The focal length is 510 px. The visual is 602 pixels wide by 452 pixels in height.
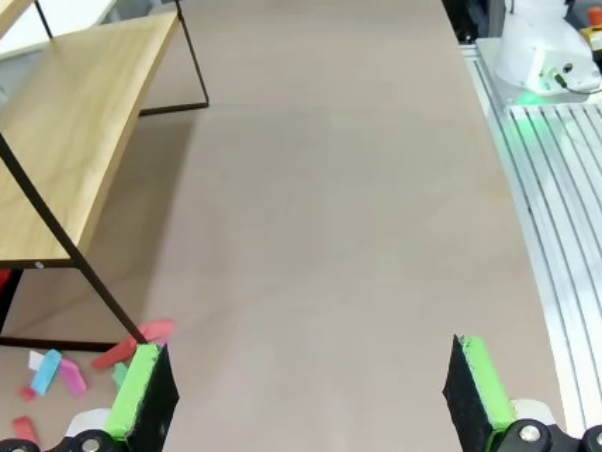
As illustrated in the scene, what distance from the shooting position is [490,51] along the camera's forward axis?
96.6 centimetres

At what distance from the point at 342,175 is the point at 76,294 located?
0.347m

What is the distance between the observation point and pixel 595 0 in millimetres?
1972

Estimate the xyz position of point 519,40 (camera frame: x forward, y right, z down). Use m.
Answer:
(0.829, 0.400, -0.333)

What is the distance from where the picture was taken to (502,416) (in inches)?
3.84

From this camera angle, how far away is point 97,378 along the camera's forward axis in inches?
18.85

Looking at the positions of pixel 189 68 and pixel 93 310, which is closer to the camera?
pixel 93 310

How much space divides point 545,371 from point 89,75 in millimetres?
580

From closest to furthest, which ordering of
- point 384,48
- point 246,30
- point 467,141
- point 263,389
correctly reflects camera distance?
point 263,389
point 467,141
point 384,48
point 246,30

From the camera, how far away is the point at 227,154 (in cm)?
66.8

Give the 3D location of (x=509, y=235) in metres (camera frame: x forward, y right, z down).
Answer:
(0.524, 0.227, 0.012)

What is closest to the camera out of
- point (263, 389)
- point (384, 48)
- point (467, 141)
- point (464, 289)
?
point (263, 389)

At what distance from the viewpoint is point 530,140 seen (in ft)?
2.637

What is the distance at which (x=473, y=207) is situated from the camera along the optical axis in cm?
55.6

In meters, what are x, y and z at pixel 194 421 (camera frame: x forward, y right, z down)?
(0.441, -0.097, 0.181)

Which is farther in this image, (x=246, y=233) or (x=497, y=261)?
(x=246, y=233)

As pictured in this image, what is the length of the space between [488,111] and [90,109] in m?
0.670

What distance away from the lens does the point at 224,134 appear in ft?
2.282

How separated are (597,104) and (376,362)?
0.714 meters

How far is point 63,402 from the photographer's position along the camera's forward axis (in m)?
0.464

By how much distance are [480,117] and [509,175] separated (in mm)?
162

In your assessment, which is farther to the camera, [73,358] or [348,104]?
[348,104]

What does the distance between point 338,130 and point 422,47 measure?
0.241 m
